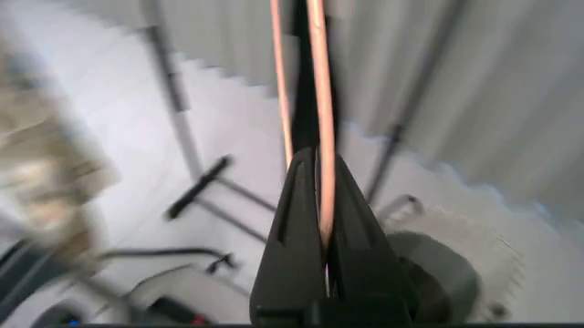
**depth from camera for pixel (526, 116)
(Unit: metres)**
Seen from the camera, pixel (526, 116) lies at a depth of 1.110 m.

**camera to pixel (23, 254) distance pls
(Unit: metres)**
Seen from the camera, pixel (23, 254) lies at a depth of 0.392 m.

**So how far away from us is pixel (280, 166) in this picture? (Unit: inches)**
The distance from the camera to pixel (280, 166) is 56.8 in.

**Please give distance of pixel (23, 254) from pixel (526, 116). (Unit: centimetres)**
Pixel (23, 254) and pixel (526, 116) sit about 148.5 cm from each other.

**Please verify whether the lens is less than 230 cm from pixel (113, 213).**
yes

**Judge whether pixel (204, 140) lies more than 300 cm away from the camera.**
no

